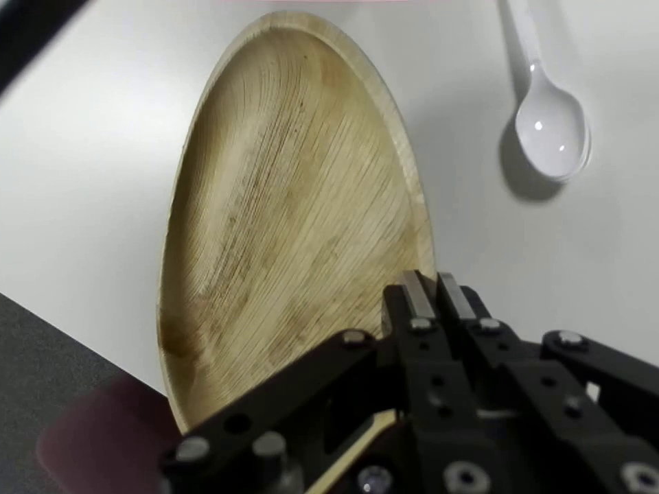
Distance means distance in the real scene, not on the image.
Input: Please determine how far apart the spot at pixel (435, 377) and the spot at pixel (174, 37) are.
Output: around 449 mm
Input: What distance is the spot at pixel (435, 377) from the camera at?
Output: around 99 mm
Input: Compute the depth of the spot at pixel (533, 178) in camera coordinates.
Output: around 320 mm
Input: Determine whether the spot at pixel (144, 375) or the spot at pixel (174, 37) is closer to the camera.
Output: the spot at pixel (174, 37)
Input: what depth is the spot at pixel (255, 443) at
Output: around 91 mm
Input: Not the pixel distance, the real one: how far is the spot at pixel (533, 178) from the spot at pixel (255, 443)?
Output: around 283 mm
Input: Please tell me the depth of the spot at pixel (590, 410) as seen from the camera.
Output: around 89 mm
